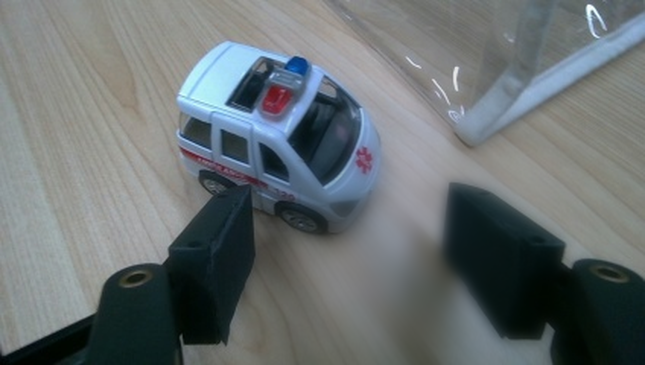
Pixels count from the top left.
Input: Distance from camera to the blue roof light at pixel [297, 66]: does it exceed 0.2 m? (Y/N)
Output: N
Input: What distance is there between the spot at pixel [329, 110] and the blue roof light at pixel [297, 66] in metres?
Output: 0.016 m
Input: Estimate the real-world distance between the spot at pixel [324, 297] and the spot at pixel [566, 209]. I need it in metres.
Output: 0.092 m
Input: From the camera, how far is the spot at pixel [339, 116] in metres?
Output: 0.101 m
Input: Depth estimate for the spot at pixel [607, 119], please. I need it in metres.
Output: 0.138 m
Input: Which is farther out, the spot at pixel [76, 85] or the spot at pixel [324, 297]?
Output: the spot at pixel [76, 85]
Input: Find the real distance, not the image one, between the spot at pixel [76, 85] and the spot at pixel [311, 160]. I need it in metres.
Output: 0.117 m
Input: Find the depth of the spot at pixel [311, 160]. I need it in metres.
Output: 0.095 m
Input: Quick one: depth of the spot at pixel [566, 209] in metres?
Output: 0.117 m
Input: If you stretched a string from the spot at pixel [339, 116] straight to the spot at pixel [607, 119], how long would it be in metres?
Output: 0.121 m
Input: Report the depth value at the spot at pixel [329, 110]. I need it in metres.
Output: 0.100 m
